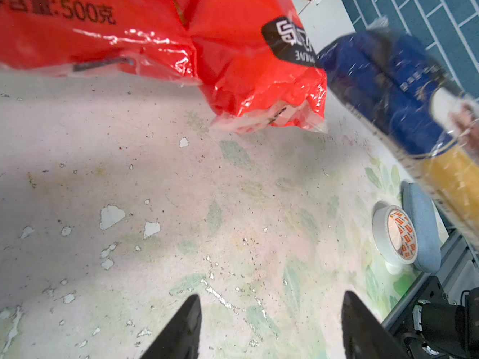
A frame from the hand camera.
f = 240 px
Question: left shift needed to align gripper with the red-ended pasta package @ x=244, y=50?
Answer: Yes.

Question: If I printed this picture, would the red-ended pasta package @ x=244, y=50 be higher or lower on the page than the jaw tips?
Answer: Higher.

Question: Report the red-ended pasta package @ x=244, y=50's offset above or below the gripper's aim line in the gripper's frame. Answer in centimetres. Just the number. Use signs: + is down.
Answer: -7.9

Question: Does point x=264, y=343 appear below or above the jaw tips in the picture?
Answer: Below.

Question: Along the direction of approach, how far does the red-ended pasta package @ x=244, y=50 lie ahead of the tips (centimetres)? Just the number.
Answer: 5.9

